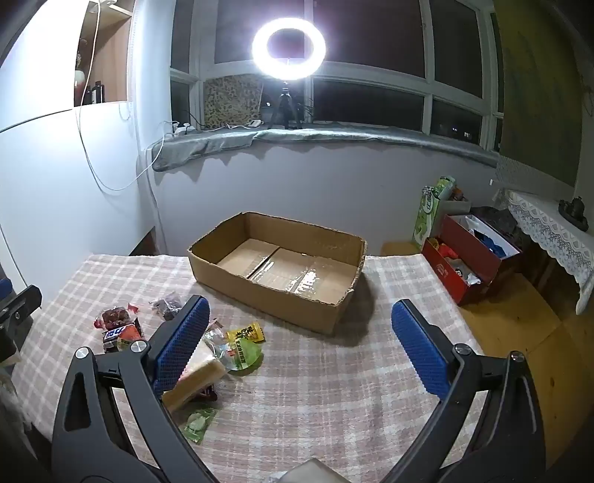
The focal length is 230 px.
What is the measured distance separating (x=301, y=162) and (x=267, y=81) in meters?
0.807

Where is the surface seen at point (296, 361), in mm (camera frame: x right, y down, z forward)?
(-2, 152, 245)

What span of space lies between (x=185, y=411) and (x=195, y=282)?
8.98 inches

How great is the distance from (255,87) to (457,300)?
1449 millimetres

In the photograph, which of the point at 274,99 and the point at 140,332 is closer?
the point at 140,332

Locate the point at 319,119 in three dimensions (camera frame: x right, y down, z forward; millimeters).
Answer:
(138, -744, 1348)

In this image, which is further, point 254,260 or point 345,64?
point 345,64

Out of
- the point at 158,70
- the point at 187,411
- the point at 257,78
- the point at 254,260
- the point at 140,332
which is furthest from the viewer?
the point at 257,78

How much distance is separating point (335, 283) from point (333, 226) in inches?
20.66

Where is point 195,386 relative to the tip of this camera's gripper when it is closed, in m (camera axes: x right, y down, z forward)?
(-0.097, 0.106, 0.036)

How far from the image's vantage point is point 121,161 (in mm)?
569

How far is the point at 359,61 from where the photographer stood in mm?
1150

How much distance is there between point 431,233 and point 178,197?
982mm

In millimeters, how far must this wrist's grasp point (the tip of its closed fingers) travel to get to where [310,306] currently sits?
137

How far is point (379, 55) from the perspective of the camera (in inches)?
44.14

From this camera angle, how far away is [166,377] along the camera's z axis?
0.198 ft

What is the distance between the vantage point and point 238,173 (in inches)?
29.43

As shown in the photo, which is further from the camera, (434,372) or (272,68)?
(272,68)

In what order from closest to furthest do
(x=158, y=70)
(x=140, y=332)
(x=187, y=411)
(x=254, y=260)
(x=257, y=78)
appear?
(x=187, y=411) → (x=140, y=332) → (x=254, y=260) → (x=158, y=70) → (x=257, y=78)

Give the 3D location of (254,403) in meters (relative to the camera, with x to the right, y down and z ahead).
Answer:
(-0.046, 0.179, 0.192)

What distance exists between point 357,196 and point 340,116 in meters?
0.827

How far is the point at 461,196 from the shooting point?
0.760 meters

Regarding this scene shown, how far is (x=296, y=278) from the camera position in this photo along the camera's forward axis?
377 mm

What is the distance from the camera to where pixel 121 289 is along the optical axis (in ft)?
1.069

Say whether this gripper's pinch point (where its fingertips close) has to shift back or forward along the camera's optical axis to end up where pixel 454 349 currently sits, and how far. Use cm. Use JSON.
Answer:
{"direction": "back", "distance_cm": 6.7}

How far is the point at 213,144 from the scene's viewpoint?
2.255 feet

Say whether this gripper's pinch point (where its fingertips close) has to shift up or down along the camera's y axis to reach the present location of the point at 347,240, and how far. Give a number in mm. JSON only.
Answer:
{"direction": "up", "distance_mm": 27}
